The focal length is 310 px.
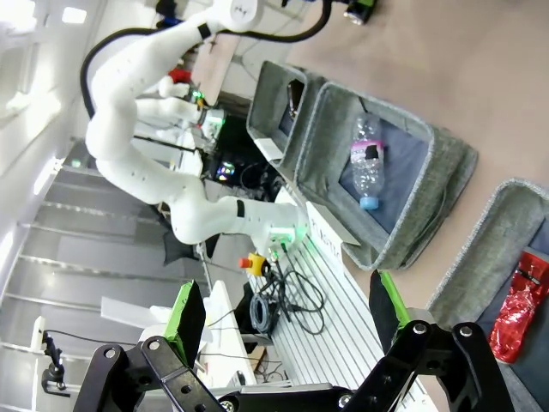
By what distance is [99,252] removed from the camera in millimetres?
3625

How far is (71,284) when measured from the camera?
9.914ft

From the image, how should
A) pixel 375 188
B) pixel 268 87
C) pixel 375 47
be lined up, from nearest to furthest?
pixel 375 188 < pixel 375 47 < pixel 268 87

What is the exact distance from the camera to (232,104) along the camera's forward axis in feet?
6.675

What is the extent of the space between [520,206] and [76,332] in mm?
3568

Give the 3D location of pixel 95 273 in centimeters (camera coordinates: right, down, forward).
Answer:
(-220.7, 75.7, 337.0)

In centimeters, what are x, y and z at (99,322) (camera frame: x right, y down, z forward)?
(-194.1, 122.0, 293.0)

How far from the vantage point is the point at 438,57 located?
0.439 m

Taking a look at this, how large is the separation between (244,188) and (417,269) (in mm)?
2493

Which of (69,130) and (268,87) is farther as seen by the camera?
(69,130)

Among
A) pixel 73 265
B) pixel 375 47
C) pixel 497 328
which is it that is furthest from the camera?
pixel 73 265

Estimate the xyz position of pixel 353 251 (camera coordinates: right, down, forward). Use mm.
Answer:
(122, 62, 469)

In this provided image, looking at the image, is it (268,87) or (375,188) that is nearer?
(375,188)

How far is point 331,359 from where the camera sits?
0.760 meters

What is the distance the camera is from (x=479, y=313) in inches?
12.88

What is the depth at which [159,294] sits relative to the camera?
3738 mm

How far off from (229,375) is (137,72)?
997 millimetres

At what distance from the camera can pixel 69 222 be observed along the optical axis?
11.866 feet

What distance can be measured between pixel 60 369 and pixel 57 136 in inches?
168.73

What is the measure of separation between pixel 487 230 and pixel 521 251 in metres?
0.062

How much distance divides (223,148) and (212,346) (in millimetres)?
1407

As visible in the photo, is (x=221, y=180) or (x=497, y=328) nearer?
(x=497, y=328)

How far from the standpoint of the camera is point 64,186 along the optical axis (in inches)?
156.69
